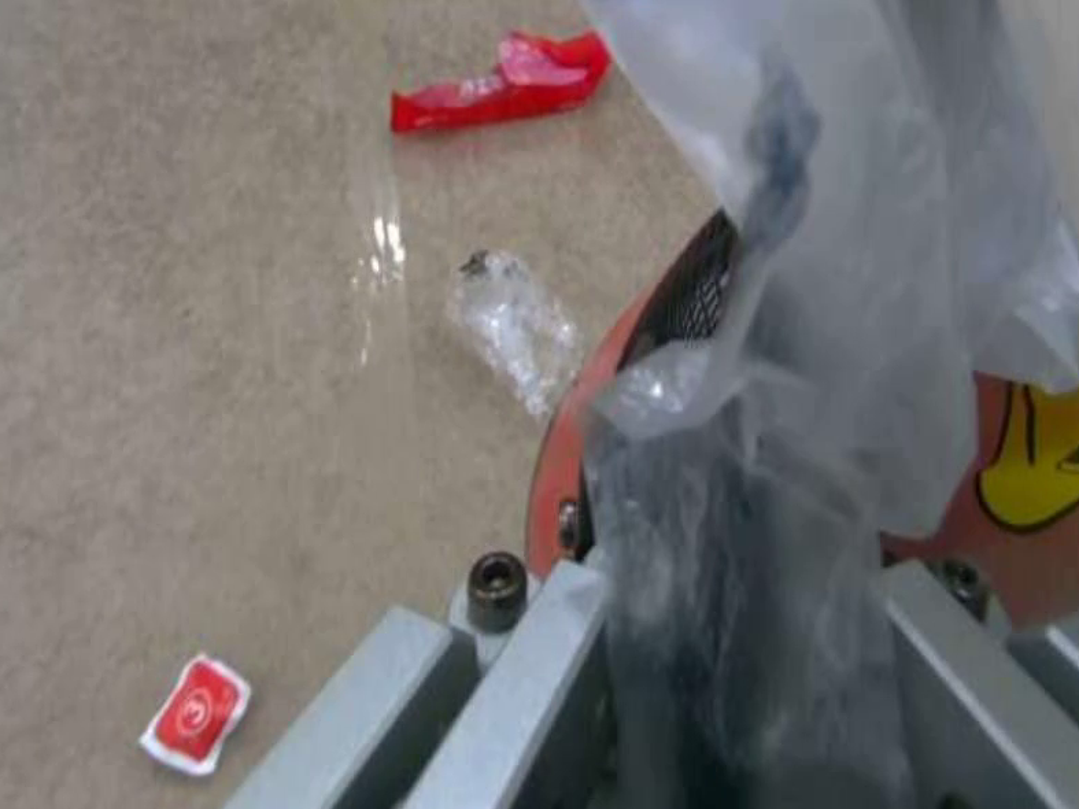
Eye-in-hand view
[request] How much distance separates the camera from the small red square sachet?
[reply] 40.5 centimetres
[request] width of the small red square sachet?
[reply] 4.1 centimetres
